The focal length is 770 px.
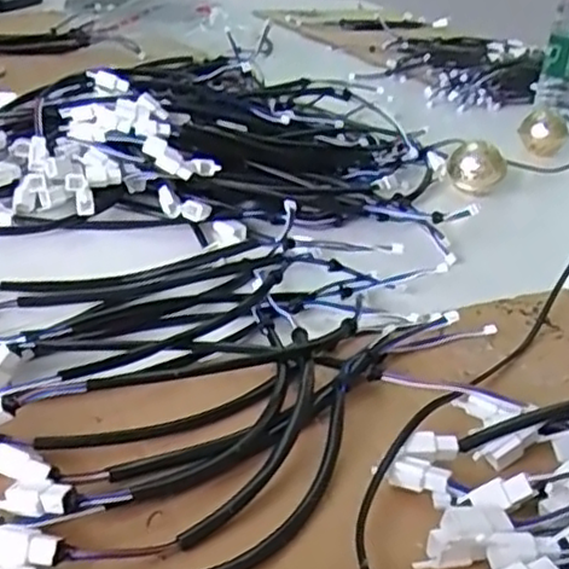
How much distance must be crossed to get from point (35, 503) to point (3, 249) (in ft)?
1.051

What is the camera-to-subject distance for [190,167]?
0.685 m

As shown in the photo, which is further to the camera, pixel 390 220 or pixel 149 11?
pixel 149 11

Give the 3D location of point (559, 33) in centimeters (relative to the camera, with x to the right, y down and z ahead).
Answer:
(38.8, -35.4, 109.3)

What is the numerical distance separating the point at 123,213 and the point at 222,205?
0.093 metres

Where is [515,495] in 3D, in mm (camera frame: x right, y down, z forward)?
(112, 103, 374)

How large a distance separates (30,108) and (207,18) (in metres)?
0.688

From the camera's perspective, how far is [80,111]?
0.739 meters

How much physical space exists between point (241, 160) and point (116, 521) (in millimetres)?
467

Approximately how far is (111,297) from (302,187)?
245mm

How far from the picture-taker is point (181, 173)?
2.216ft

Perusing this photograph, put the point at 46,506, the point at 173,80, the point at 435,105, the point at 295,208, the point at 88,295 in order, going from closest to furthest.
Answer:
the point at 46,506
the point at 88,295
the point at 295,208
the point at 173,80
the point at 435,105

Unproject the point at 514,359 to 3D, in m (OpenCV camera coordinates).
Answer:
(0.158, 0.052, 0.530)

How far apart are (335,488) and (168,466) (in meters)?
0.087

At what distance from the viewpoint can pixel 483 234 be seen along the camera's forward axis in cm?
80.5

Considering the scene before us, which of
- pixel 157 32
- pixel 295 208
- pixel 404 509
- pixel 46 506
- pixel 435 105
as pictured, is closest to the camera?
pixel 46 506

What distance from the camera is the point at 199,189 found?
0.720 meters

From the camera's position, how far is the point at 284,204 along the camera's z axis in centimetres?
67.7

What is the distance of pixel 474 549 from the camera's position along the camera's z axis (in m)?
0.364

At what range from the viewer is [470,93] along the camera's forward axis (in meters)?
1.188

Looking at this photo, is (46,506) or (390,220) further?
(390,220)

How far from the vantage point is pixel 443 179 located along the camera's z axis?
851 millimetres

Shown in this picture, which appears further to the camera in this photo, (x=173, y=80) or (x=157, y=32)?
(x=157, y=32)
